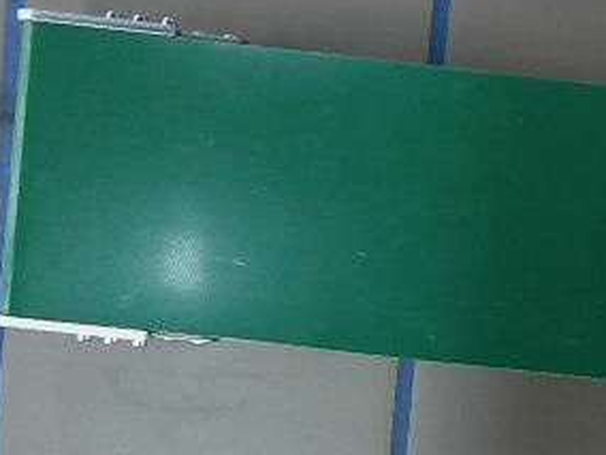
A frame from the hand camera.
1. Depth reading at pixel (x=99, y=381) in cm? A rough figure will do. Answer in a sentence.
I'd say 59 centimeters.
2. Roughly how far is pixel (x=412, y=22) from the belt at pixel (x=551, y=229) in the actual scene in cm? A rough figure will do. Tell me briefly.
Around 16 centimeters.
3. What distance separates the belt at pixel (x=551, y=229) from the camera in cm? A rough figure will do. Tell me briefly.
49 centimeters or so.
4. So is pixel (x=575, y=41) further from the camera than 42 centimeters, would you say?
Yep.
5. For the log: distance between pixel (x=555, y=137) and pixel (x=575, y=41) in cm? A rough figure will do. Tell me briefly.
Just about 10 centimeters.
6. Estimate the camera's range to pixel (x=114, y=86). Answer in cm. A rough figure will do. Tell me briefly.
Roughly 51 centimeters from the viewpoint.
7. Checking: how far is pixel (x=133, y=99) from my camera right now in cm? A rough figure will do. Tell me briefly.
Estimated at 51 centimeters.
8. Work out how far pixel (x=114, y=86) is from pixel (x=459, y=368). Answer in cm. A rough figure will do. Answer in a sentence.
I'd say 24 centimeters.
